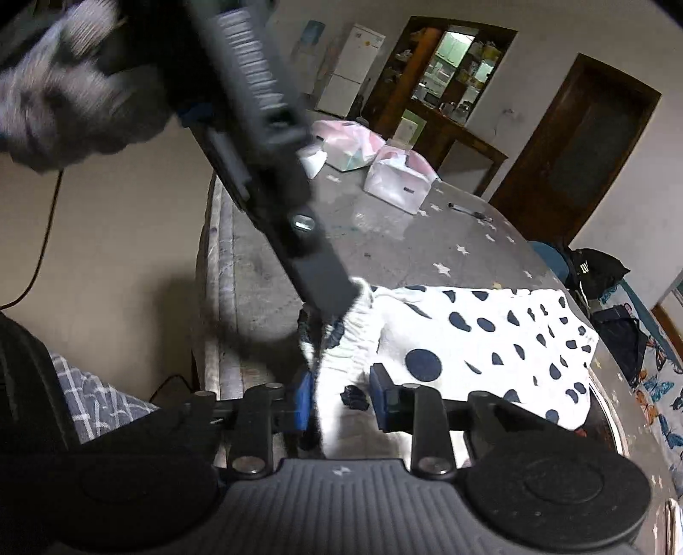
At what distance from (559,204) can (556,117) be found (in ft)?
2.53

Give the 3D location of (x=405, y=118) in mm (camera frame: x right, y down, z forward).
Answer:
(928, -2625, 4097)

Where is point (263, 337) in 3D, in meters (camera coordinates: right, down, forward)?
(-0.051, 0.027, 0.199)

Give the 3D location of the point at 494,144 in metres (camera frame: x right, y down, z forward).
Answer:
(1.425, -1.415, 2.489)

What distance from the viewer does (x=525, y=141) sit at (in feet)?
7.15

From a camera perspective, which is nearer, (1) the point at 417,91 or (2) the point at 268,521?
(2) the point at 268,521

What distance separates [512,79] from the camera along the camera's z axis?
7.180 ft

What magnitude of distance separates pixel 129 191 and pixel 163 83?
179.4cm

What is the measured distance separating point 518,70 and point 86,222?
3.57 meters

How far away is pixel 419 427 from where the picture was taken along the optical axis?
72 mm

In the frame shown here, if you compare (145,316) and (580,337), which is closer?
(580,337)

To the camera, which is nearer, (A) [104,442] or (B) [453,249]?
(A) [104,442]

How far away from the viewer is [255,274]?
23.8 centimetres

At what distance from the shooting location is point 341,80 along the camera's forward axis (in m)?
3.71

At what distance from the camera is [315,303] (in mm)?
125

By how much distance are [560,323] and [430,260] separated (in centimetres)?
23.8

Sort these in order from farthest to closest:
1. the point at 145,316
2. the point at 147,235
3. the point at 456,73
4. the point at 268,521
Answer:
1. the point at 456,73
2. the point at 147,235
3. the point at 145,316
4. the point at 268,521

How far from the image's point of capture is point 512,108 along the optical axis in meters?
2.26

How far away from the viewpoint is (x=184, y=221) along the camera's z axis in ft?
4.57

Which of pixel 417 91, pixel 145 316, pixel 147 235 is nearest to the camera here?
pixel 145 316

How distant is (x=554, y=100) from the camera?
1837 mm

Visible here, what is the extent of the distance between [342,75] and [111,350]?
437.3cm

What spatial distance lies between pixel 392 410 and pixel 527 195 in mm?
2847
